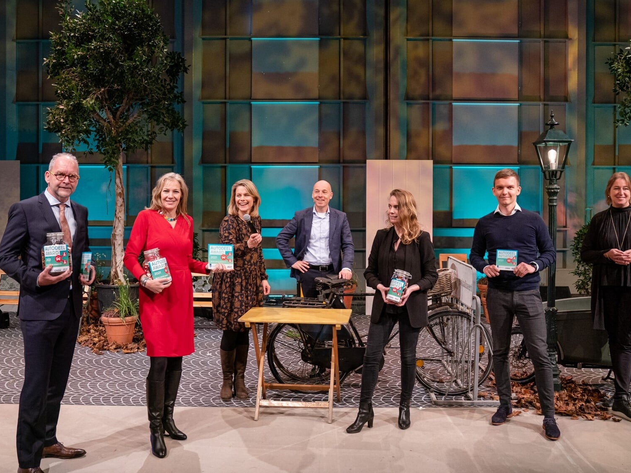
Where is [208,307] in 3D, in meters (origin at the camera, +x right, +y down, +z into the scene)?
(-1.31, 0.87, 7.23)

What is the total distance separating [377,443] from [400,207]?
1.46 metres

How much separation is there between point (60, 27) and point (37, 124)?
1.50m

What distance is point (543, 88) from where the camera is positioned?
8726 millimetres

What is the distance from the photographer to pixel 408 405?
3867mm

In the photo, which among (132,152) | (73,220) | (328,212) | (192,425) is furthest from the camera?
(132,152)

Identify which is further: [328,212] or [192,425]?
[328,212]

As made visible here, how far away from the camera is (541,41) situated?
8.70m

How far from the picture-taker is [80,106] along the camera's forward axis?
648 centimetres

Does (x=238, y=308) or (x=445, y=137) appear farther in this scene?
(x=445, y=137)

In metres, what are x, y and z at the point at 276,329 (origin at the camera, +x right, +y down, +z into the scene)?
(-0.30, 0.72, 4.54)

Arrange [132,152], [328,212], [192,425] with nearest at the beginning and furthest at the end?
[192,425], [328,212], [132,152]

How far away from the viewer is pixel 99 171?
30.1ft

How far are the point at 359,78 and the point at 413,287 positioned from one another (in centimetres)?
591

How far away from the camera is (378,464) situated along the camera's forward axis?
129 inches

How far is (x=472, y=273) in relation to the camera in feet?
13.7

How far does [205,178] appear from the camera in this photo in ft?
29.7

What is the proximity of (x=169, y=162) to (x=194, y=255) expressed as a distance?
1.92m

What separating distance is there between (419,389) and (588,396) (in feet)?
4.14

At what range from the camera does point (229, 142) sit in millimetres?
9002

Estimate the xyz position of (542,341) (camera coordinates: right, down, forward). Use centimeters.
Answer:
(146, 68, 374)

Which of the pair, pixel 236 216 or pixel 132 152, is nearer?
pixel 236 216

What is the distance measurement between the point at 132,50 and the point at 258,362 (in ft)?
14.2
